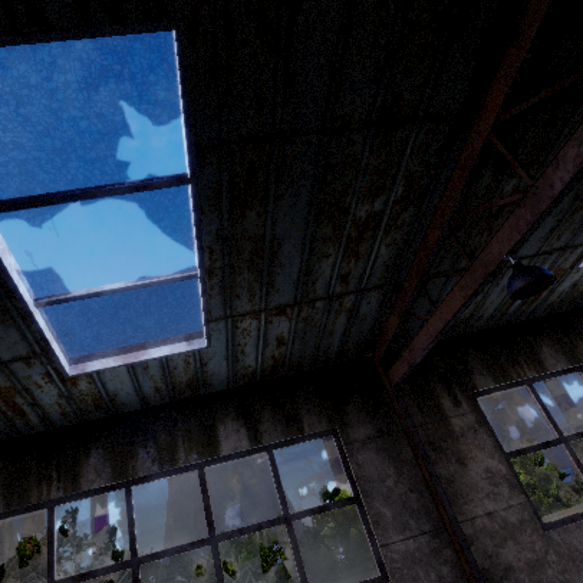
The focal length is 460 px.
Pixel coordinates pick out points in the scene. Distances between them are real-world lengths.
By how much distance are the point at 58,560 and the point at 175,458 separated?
1906 centimetres

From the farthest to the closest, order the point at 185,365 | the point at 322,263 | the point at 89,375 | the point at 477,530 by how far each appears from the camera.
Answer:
1. the point at 477,530
2. the point at 185,365
3. the point at 89,375
4. the point at 322,263

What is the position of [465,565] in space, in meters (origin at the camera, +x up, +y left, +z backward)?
(-3.69, -2.32, -6.95)

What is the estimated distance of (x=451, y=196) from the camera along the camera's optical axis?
17.5 feet

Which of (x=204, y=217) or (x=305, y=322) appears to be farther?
(x=305, y=322)

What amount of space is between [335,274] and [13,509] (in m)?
5.69

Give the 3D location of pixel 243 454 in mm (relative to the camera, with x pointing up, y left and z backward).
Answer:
(-2511, 790, -7396)

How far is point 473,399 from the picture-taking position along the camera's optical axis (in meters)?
8.32

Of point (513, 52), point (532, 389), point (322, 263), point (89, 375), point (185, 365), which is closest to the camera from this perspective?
point (513, 52)

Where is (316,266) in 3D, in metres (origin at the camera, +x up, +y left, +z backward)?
(0.34, -0.29, -5.83)

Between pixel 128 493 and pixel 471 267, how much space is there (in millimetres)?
5692

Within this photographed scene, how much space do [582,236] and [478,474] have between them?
12.9ft

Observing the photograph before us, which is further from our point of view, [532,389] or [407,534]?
[532,389]

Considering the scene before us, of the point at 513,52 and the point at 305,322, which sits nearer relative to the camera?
the point at 513,52

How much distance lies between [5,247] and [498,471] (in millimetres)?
7625

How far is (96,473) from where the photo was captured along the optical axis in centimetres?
689

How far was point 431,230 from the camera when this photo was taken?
5.87 meters

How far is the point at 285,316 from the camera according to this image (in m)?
6.56

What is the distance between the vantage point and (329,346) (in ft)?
25.4

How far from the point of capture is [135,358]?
245 inches

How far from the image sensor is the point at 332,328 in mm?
7252

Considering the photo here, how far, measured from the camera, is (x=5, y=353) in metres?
5.28

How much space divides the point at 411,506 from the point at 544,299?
4.35 metres
